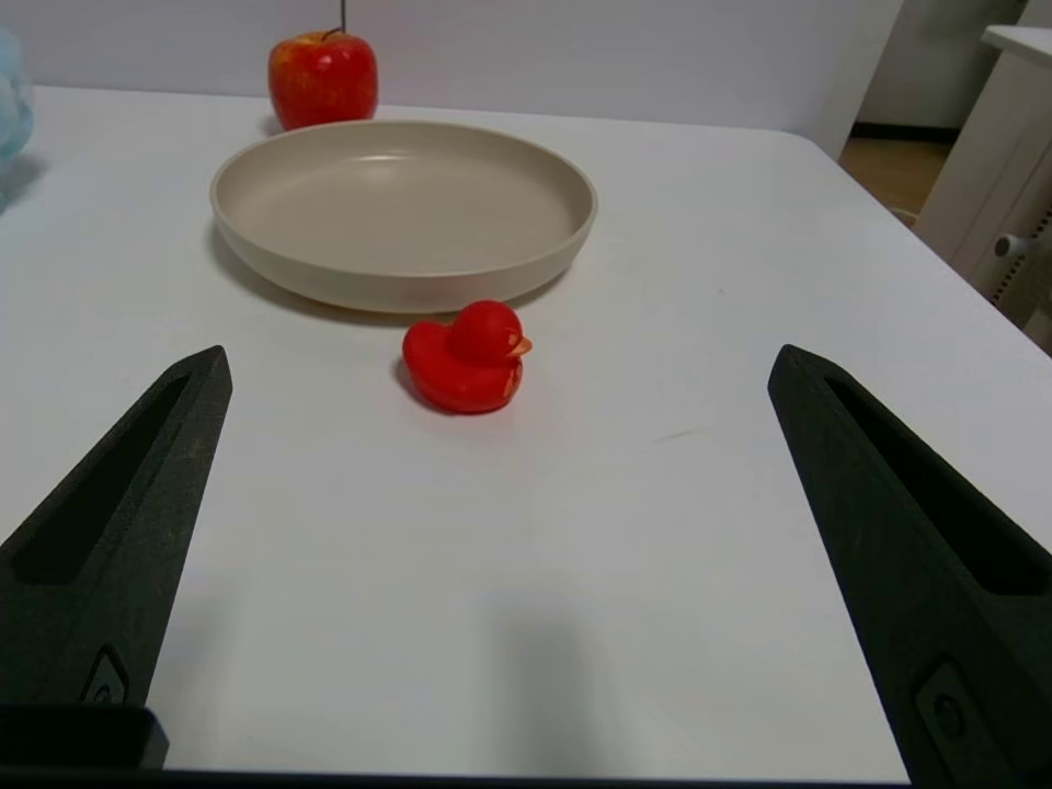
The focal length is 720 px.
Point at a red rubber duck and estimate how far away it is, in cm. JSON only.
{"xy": [461, 357], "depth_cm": 28.1}
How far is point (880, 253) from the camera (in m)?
0.442
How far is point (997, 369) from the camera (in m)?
0.350
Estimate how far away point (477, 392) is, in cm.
28.2
